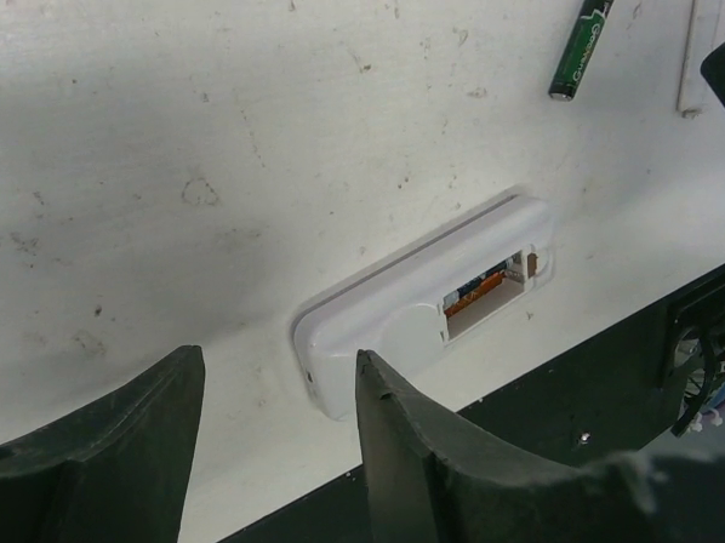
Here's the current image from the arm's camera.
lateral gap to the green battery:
right 0.126 metres
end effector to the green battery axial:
0.147 metres
